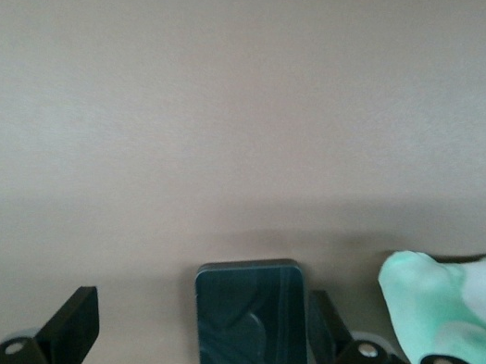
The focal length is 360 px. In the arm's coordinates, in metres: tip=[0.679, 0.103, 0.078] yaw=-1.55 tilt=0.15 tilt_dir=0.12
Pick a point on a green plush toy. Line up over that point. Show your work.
Green plush toy: at (461, 311)
Spot straight below the gripper: (215, 257)
Gap right in the picture ≈ 0.123 m
Gap up in the picture ≈ -0.012 m
Picture right, in the arm's axes = (cos(yaw), sin(yaw)) = (cos(-1.55), sin(-1.55)) = (0.021, -1.000)
Picture up, in the arm's axes = (-sin(yaw), cos(yaw)) = (1.000, 0.021)
Move = gap right * picture right + gap up * picture up = 0.123 * (0.021, -1.000) + (-0.012) * (1.000, 0.021) = (-0.009, -0.123) m
New position = tip + move = (0.679, 0.103) + (-0.009, -0.123) = (0.670, -0.020) m
Length of the move = sqrt((-0.009)^2 + (-0.123)^2) = 0.123 m
Lined up already (within 0.02 m)? 0.123 >= 0.02, so no
